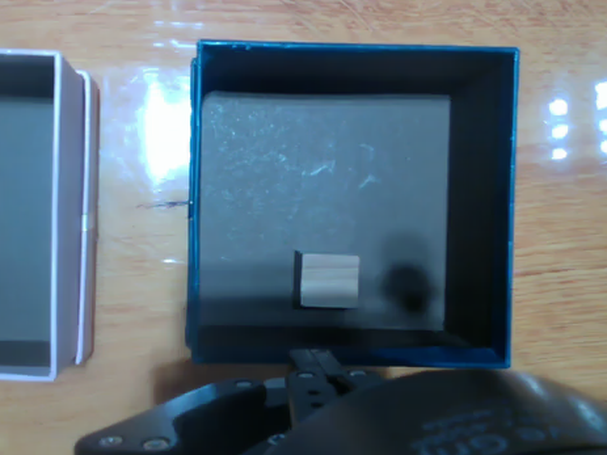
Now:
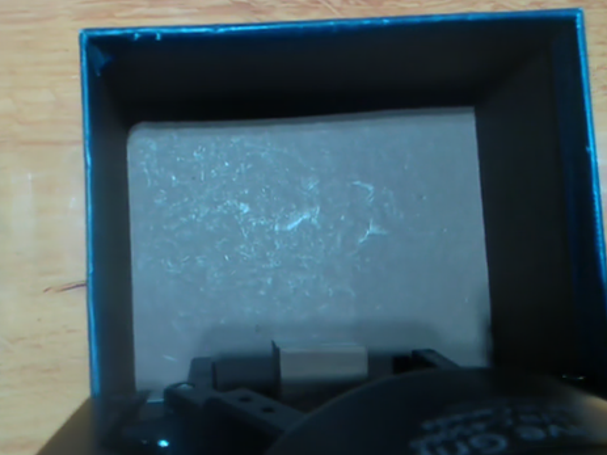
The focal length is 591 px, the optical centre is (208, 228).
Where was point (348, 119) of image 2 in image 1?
[360, 99]
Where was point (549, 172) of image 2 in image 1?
[489, 150]
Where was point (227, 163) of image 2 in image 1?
[272, 125]
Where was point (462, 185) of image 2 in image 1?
[435, 151]
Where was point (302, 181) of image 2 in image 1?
[324, 141]
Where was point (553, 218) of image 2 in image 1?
[488, 181]
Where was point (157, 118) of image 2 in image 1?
[224, 89]
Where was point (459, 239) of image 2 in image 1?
[429, 189]
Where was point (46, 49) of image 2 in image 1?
[145, 30]
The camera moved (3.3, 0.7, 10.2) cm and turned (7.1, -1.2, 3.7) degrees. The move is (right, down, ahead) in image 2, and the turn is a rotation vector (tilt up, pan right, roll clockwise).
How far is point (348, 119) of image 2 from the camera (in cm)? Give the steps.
Match in image 1: (360, 99)
Lens distortion: small
Corrected for the turn = (360, 99) rotated by (-7.1, 1.2, -3.7) degrees = (364, 164)
Disparity in y = 164 - 119 = 45 px
Pixels from centre = 164 - 228 = -64 px
Depth = (focal length · move down - pixels from centre · move ahead) / disparity = (591 · 0.7 - (-64) · 10.2) / 45 = (413.7 - (-652.8)) / 45 = 1066.5 / 45 = 23.7 cm
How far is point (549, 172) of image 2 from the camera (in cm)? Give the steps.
Match in image 1: (489, 150)
Lens distortion: small
Corrected for the turn = (489, 150) rotated by (-7.1, 1.2, -3.7) degrees = (498, 205)
Disparity in x = 498 - 549 = -51 px
Pixels from centre = 498 - 208 = 290 px
Depth = (focal length · move right - pixels from centre · move ahead) / disparity = (591 · 3.3 - 290 · 10.2) / (-51) = (1950.3 - 2958) / (-51) = -1007.7 / (-51) = 19.8 cm
